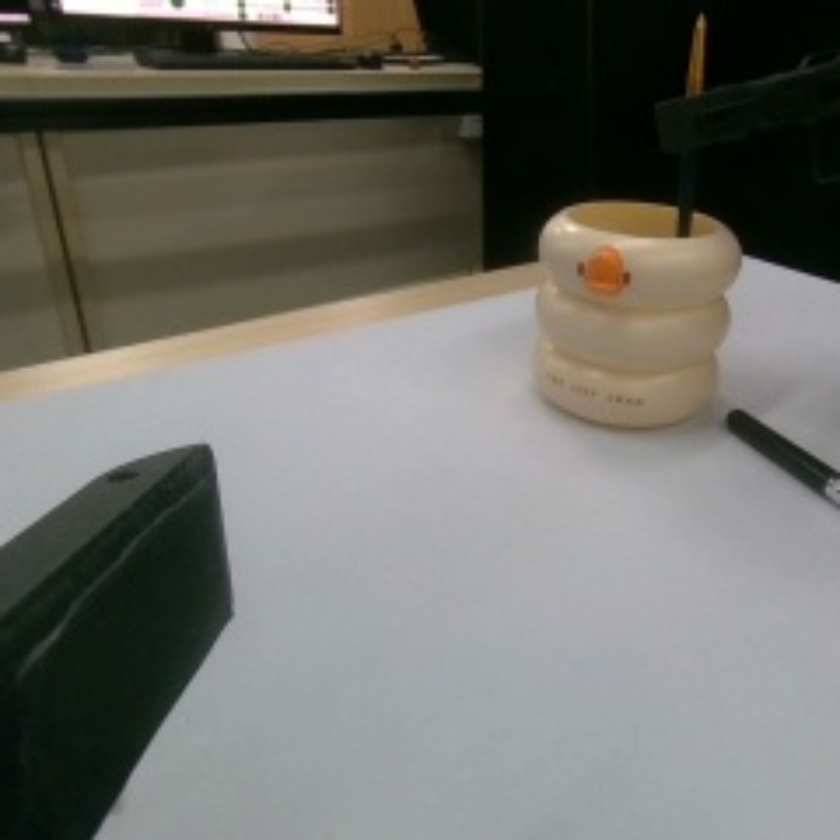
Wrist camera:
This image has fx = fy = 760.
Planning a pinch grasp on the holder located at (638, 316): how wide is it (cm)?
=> 10
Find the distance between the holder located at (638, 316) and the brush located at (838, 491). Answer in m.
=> 0.12
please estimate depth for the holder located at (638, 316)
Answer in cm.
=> 36
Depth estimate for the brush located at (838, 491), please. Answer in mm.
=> 336
